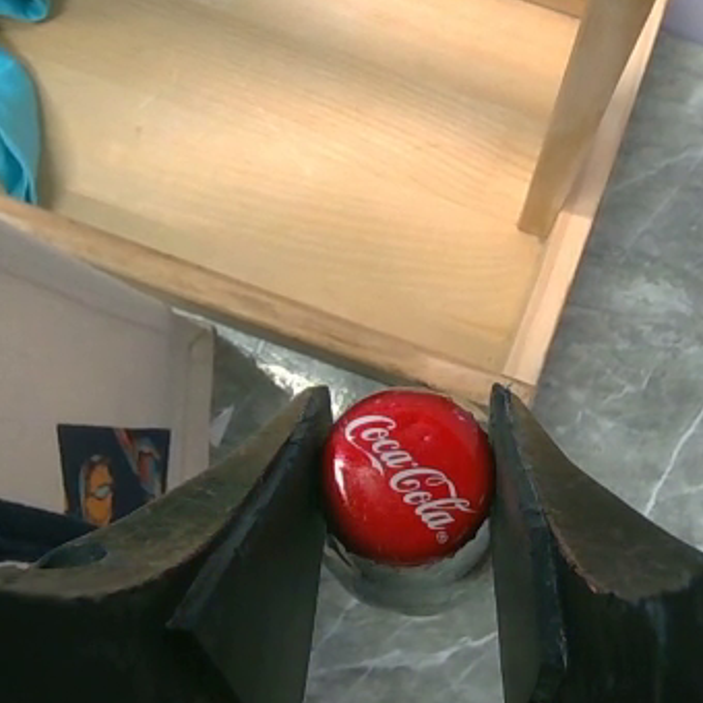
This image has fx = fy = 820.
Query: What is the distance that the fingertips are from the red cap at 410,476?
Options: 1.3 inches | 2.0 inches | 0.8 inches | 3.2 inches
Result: 1.3 inches
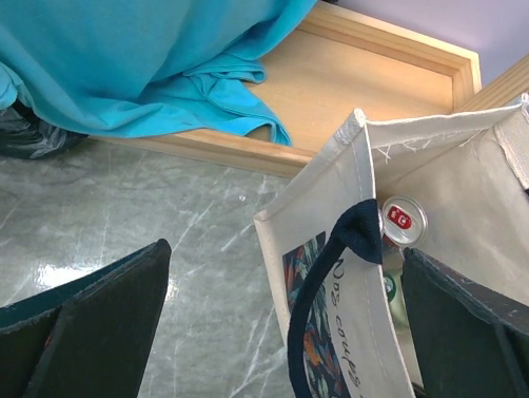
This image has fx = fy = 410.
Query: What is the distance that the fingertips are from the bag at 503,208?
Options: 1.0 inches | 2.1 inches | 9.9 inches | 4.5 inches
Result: 9.9 inches
